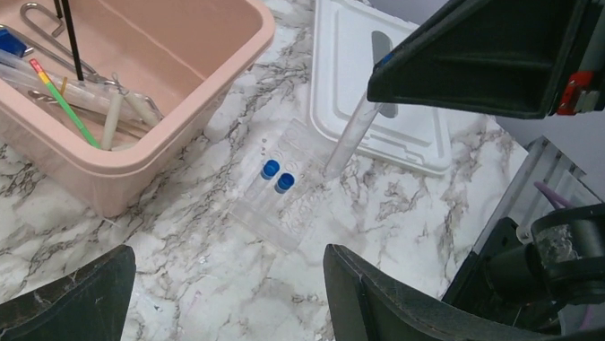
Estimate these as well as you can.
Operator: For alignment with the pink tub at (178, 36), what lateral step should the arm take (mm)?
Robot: 62 mm to the left.
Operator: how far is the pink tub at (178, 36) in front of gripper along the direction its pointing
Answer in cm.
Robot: 30.0 cm.
